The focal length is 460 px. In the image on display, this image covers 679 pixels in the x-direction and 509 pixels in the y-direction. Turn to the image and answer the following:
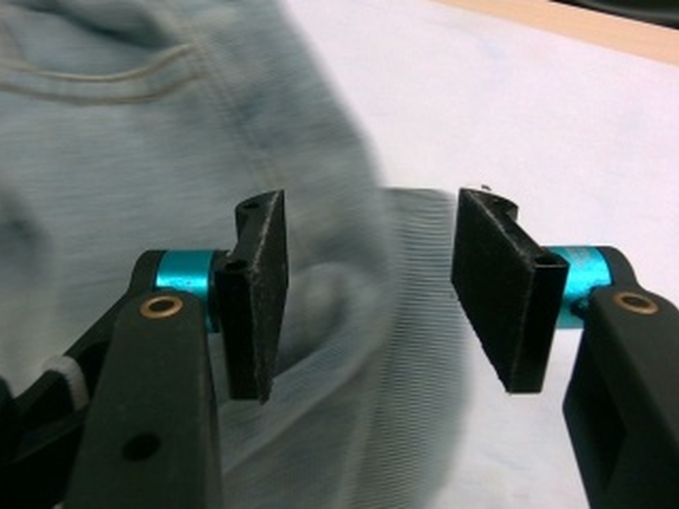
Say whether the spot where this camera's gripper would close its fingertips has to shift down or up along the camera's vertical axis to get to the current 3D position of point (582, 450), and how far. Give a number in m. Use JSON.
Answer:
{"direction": "down", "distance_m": 0.026}

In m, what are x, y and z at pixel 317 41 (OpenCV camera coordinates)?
(-0.014, -0.133, 0.286)

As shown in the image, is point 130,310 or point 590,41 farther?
point 590,41

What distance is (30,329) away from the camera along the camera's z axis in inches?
6.79

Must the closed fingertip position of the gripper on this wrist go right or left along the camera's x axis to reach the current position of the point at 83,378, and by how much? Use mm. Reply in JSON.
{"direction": "left", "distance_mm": 48}

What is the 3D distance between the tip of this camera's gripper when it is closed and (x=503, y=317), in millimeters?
34

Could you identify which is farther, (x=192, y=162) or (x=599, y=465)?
(x=192, y=162)

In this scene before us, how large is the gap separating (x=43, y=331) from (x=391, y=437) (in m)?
0.134

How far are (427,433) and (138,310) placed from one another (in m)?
0.102

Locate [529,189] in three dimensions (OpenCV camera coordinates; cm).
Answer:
(8.7, -3.0, 21.2)

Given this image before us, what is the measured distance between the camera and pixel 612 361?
0.065 metres

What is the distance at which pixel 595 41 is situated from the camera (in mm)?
290

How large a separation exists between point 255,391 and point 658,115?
0.260 metres

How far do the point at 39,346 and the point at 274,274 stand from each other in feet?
0.410

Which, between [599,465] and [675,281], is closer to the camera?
[599,465]

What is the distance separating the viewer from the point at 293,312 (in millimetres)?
170

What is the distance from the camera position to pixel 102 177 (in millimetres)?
201

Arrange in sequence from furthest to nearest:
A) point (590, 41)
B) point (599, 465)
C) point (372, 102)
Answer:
point (590, 41)
point (372, 102)
point (599, 465)

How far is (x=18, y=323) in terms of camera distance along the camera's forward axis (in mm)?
174

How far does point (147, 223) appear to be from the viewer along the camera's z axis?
0.192 meters

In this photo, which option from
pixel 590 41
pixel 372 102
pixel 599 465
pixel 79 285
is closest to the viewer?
pixel 599 465

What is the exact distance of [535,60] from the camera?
0.888ft

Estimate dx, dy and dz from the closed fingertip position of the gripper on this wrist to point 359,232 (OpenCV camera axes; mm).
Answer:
(0, -15, 68)

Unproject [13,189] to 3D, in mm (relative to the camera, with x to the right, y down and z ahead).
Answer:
(-141, -28, 197)

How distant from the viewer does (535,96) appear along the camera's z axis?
25.1 centimetres

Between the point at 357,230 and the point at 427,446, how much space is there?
0.082 meters

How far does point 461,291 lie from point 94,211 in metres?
0.158
